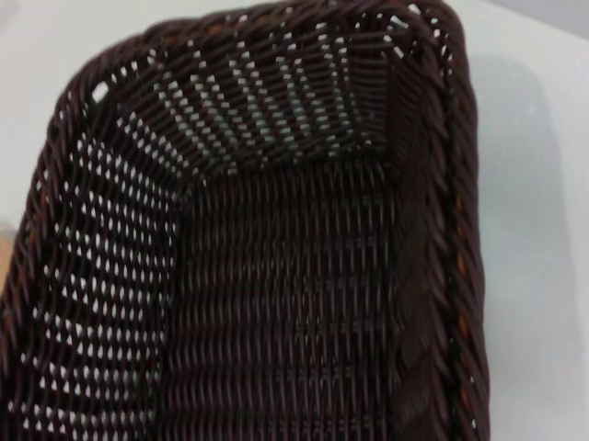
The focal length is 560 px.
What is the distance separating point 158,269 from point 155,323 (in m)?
0.030

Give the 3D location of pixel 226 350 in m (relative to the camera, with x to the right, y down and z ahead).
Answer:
(-0.038, 0.067, 0.288)

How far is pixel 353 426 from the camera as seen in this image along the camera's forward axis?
0.256 meters

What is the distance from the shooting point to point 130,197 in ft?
0.976

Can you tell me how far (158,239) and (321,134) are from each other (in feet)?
0.355

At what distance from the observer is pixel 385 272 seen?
0.904 feet

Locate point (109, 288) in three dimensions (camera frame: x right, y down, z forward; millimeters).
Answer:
(-96, 33, 282)

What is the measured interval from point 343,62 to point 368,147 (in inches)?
2.27

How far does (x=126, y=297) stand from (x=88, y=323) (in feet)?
0.083

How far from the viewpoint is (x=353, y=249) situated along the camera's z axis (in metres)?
0.285

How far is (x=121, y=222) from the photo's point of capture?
292 millimetres

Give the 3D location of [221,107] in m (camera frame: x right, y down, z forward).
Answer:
(-0.040, -0.058, 0.282)

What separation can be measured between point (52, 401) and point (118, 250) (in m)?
0.078

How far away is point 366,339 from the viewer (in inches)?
10.51

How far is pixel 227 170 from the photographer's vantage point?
1.060 ft

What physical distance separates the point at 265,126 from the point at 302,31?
0.202 feet

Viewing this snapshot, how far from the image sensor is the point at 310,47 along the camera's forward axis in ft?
0.810

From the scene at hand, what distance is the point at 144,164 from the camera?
0.302 meters
